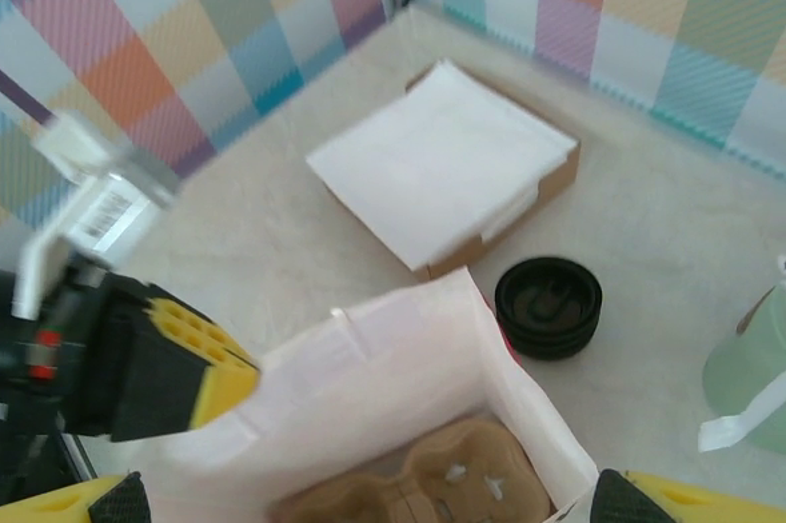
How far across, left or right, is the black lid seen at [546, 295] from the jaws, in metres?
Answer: 0.167 metres right
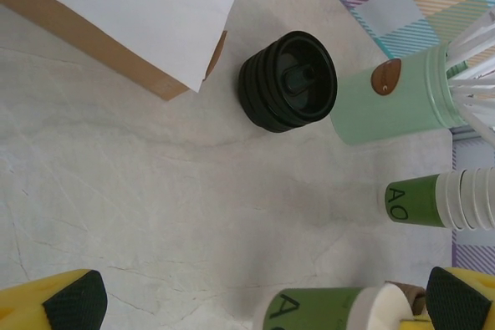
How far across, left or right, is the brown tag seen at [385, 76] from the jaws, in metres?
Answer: 0.156 metres right
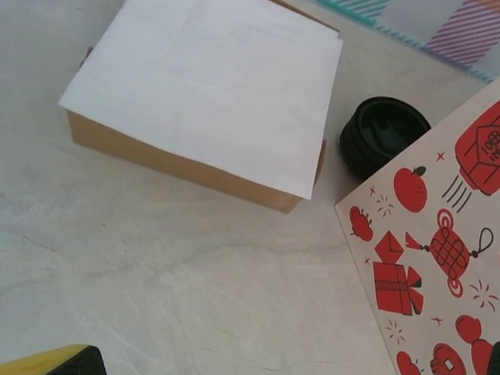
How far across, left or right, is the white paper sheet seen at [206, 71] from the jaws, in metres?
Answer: 0.075 metres left
